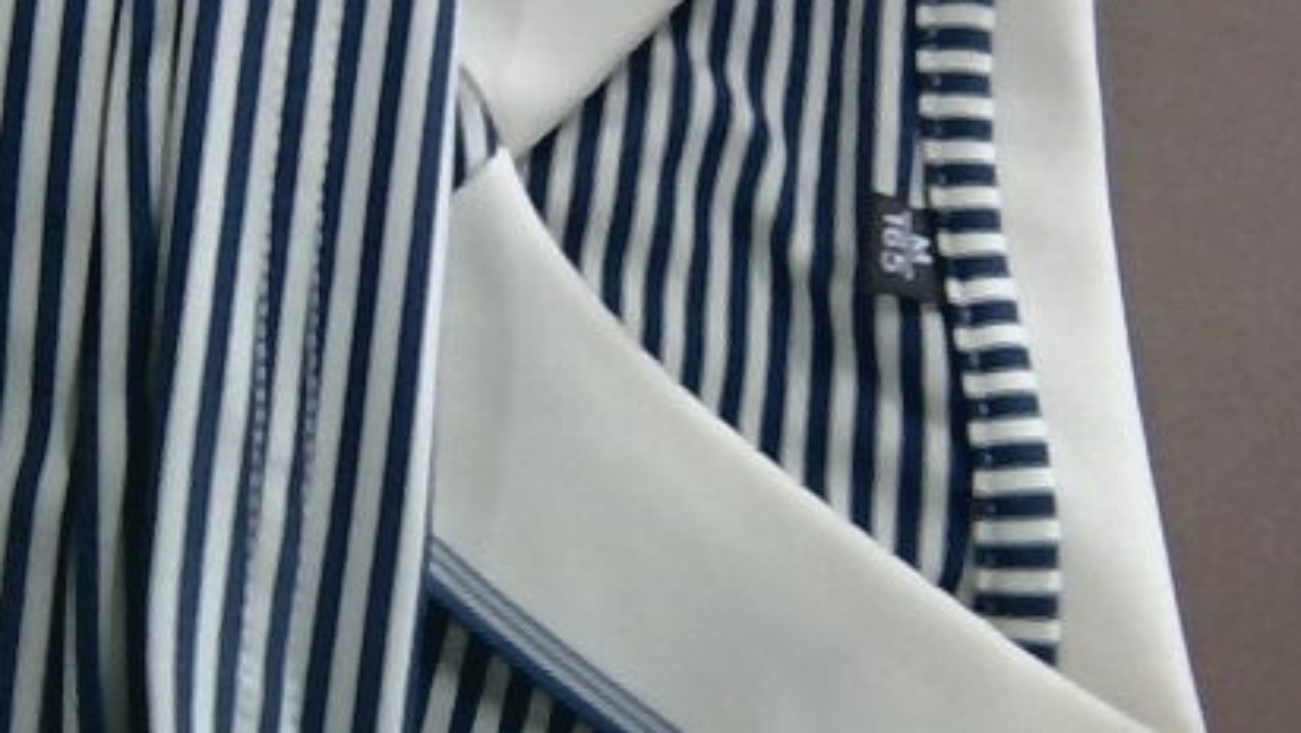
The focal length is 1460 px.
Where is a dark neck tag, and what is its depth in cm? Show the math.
Pixel: (901, 270)
Edge pixels: (899, 294), (904, 199)
Apparent size = sqrt((904 - 899)**2 + (294 - 199)**2) = 95 px
Real size ~ 1.4 cm
Distance = focal length * real size / apparent size = 1460 * 1.4 / 95 = 21.5 cm
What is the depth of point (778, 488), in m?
0.191
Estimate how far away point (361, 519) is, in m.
0.181
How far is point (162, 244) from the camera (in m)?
0.185
